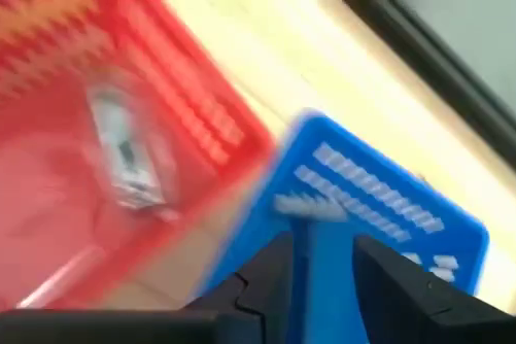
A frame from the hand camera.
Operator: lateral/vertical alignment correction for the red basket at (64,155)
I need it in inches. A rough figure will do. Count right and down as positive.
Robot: (-5, -1)
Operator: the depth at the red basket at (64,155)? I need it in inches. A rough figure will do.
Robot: 6
